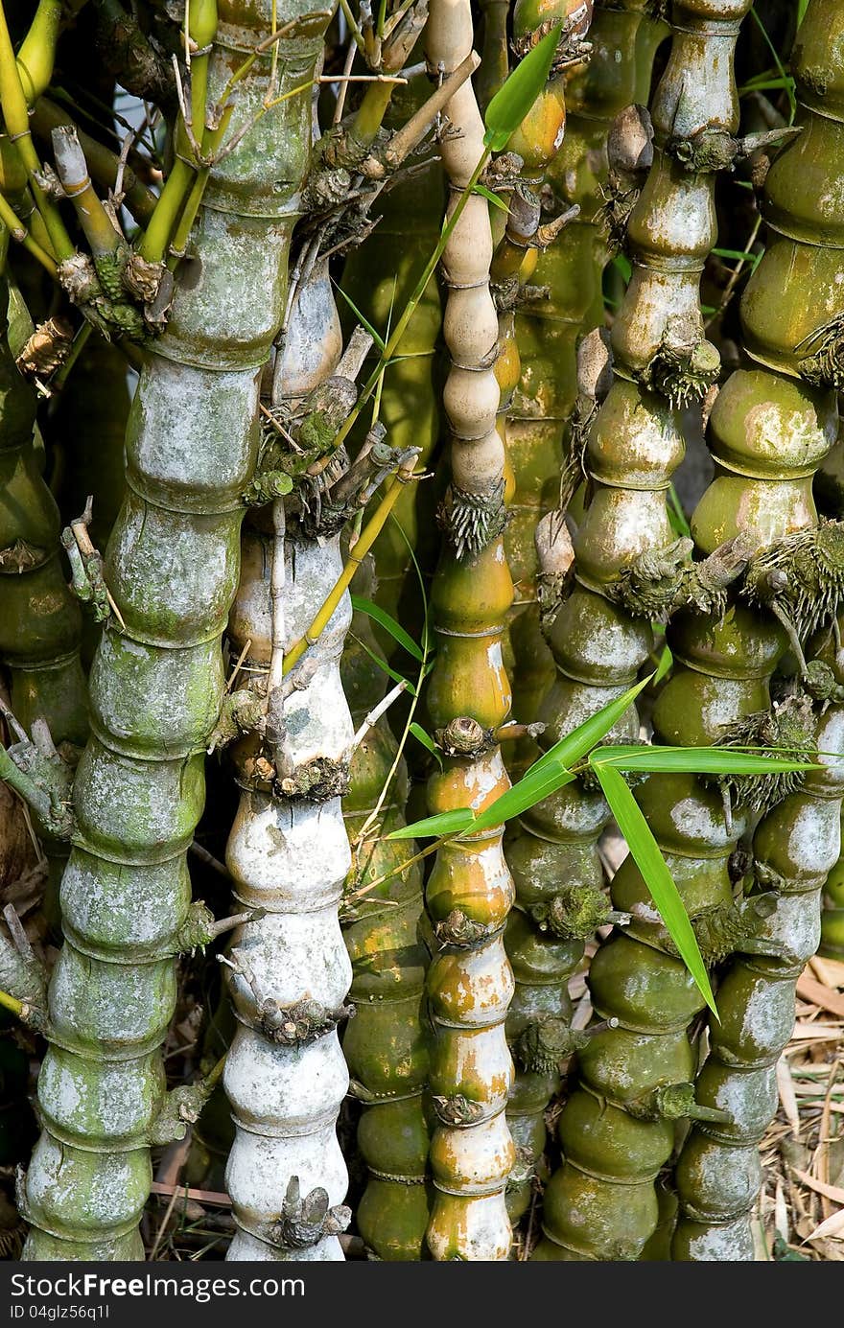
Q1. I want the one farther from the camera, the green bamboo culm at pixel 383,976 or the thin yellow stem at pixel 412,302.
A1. The more distant is the green bamboo culm.

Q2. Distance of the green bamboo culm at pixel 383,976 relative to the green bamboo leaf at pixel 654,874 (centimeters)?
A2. I get 27.9 cm.

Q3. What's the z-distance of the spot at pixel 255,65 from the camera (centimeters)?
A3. I'd say 98.5 cm.

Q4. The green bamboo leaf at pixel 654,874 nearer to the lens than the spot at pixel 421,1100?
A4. yes

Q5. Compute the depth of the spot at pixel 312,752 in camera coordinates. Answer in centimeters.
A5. About 116.6 cm from the camera.

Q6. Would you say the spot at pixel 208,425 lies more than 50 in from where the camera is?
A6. no

